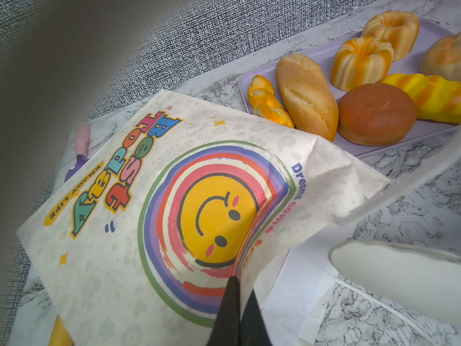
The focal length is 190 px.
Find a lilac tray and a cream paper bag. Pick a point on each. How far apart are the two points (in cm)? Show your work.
Lilac tray: pixel (426, 129), depth: about 27.0 cm
Cream paper bag: pixel (209, 186), depth: about 14.2 cm
Gap across the image: about 29.3 cm
Depth gap = 27.0 - 14.2 = 12.8 cm
Total distance = sqrt(gap across the image^2 + depth gap^2) = sqrt(29.3^2 + 12.8^2) = 32.0 cm
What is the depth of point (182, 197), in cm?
14.5
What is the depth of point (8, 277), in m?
0.328
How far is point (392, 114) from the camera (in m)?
0.242
